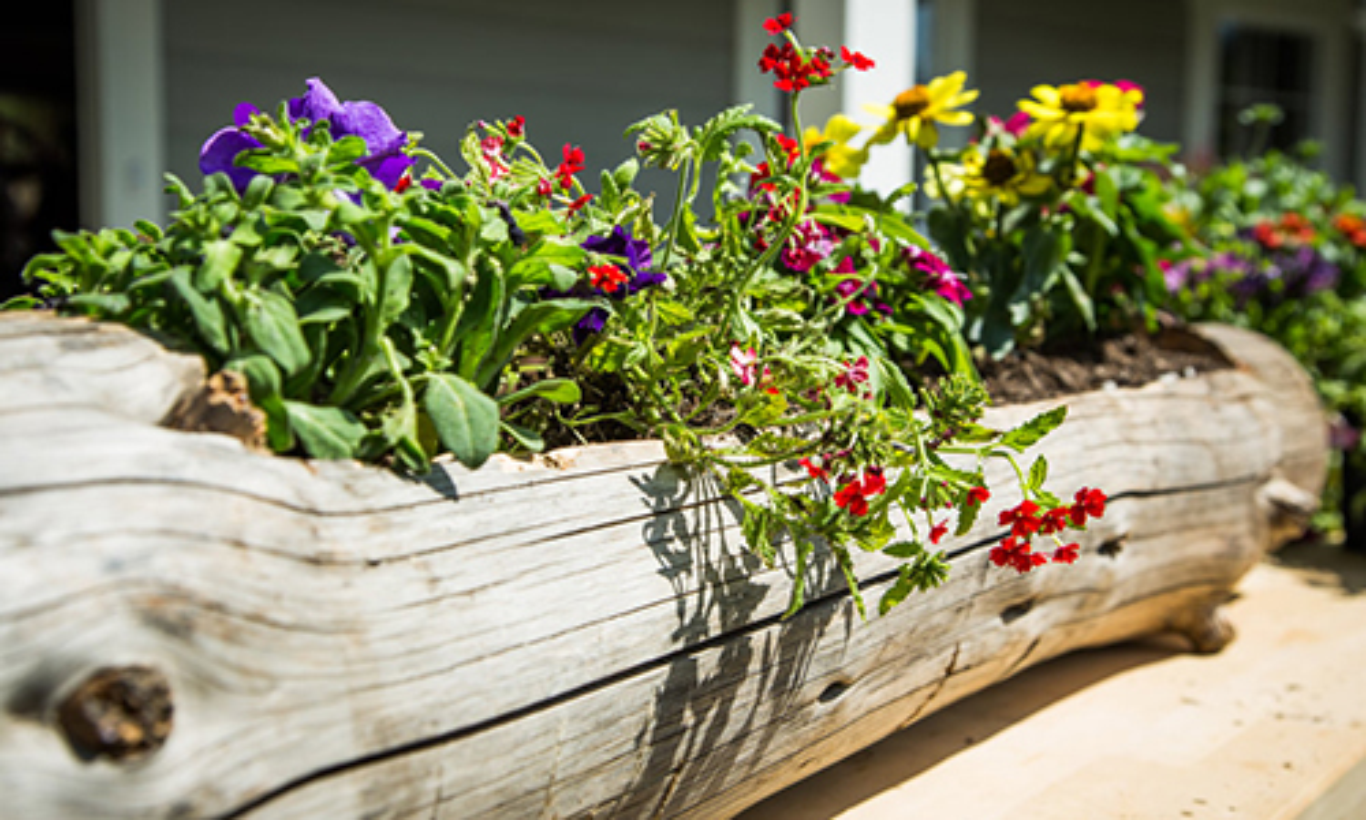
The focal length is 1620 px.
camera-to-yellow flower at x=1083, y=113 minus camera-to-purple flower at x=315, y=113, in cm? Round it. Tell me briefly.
About 26 cm.
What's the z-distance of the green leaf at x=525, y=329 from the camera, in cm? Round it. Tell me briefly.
The green leaf at x=525, y=329 sits about 61 cm away.
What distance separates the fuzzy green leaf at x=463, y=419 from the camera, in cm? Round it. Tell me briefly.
56 cm or so.
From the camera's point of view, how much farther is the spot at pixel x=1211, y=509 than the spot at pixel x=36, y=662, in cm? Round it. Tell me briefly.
That's about 46 cm.
